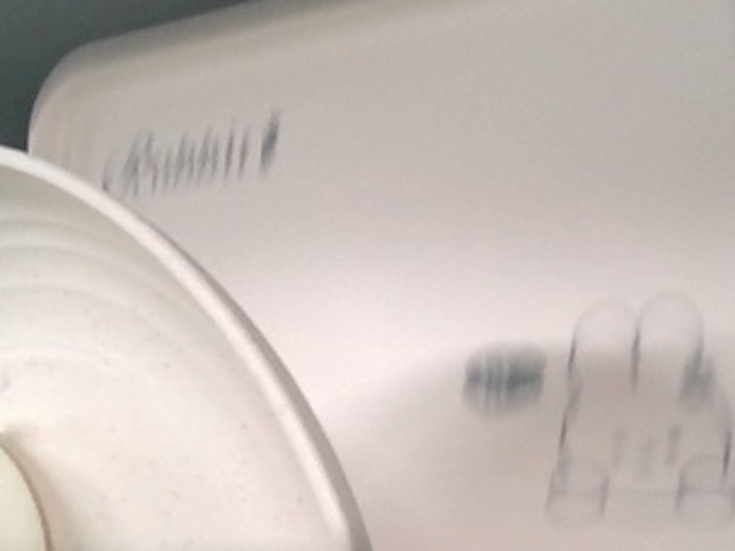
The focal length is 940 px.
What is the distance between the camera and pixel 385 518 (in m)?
0.321

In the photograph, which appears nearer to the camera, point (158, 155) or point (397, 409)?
point (397, 409)

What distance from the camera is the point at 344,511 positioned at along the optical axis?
158 mm

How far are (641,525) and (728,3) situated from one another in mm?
168

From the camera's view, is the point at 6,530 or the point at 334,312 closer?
the point at 6,530

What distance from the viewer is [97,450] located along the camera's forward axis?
21.1 cm

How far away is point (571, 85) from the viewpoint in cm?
31.8

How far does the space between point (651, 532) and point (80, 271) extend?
18.6 centimetres

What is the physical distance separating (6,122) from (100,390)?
0.267 meters

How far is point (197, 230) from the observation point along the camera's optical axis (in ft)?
1.239

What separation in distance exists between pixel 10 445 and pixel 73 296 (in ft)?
0.151

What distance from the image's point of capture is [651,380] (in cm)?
28.9

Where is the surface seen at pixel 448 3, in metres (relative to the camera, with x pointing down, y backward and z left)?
(-0.096, -0.345, -0.029)

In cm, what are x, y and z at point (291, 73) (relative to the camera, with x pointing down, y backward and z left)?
(-7.5, -36.9, 2.8)

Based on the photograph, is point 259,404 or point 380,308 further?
point 380,308

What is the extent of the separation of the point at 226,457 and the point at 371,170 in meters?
0.174

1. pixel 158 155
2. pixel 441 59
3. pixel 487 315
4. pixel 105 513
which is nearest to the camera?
pixel 105 513

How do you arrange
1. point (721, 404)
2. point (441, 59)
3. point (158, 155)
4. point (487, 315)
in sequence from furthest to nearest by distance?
point (158, 155) > point (441, 59) > point (487, 315) > point (721, 404)

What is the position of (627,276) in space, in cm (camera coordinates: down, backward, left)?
(0.1, -29.9, -8.4)

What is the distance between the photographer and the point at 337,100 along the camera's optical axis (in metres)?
0.358

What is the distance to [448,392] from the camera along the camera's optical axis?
319 millimetres

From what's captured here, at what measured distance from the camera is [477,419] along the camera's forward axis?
0.313 m

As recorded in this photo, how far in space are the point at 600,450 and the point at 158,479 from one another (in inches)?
5.90
